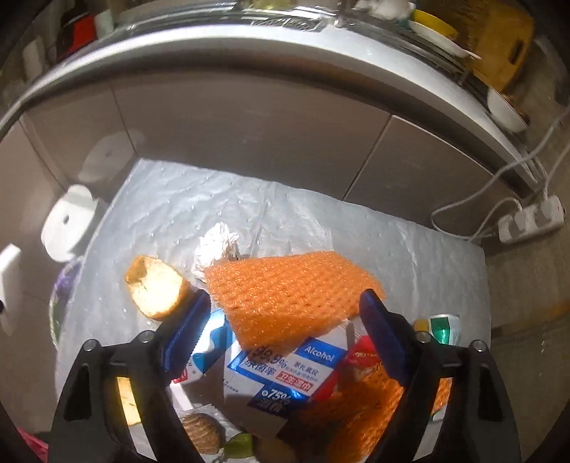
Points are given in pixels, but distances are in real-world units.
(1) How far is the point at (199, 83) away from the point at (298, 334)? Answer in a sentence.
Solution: Measured point to point, the point at (199, 83) and the point at (298, 334) are 311 millimetres apart.
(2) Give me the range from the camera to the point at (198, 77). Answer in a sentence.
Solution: From where the picture was taken, the point at (198, 77) is about 220 millimetres away.
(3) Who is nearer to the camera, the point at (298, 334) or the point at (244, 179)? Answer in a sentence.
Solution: From the camera's viewpoint, the closer of the point at (298, 334) and the point at (244, 179) is the point at (298, 334).
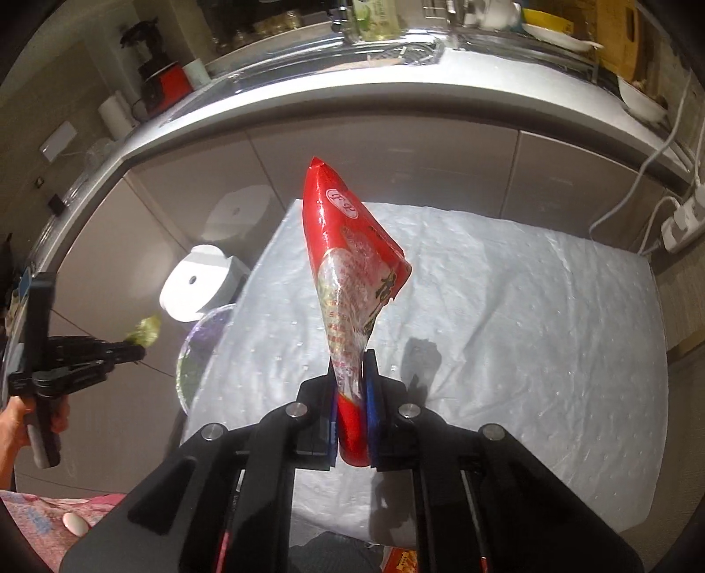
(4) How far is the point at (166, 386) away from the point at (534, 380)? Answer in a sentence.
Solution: Measured point to point, the point at (166, 386) and the point at (534, 380) are 1153 millimetres apart.
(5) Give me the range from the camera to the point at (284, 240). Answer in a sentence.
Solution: From where the picture was taken, the point at (284, 240) is about 365 millimetres away.
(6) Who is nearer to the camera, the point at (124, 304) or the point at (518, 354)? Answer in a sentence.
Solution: From the camera's viewpoint, the closer of the point at (124, 304) and the point at (518, 354) is the point at (518, 354).
